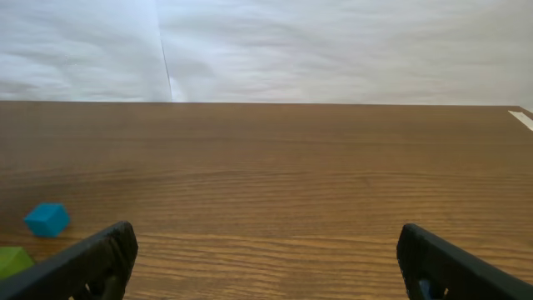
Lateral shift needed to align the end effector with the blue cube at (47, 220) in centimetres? Roughly 24.5 cm left.
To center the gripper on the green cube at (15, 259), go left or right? The answer is left.
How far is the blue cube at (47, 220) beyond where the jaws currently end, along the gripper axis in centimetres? 15.1 cm ahead.
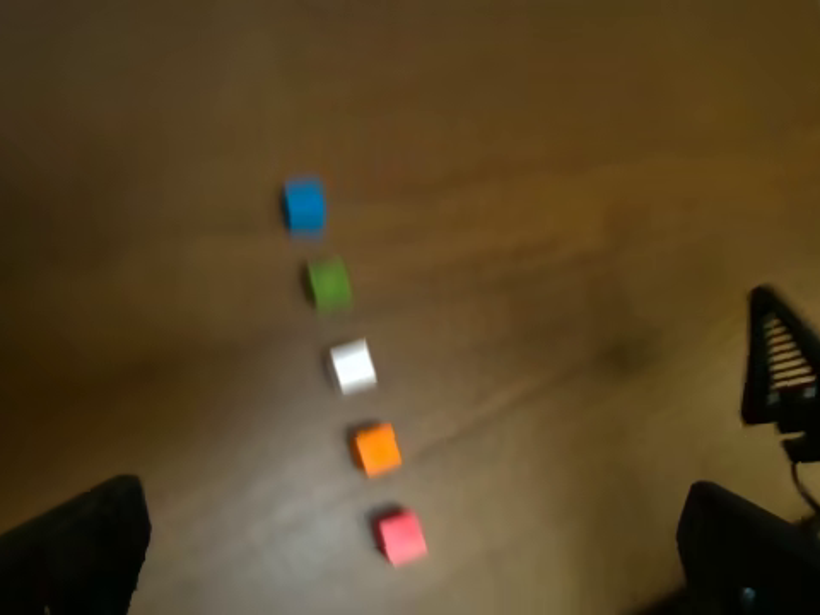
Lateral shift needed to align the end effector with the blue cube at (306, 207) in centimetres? Roughly 9.4 cm left.
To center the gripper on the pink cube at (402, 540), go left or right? The answer is left.
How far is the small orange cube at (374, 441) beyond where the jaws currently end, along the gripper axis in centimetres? 22.8 cm ahead.
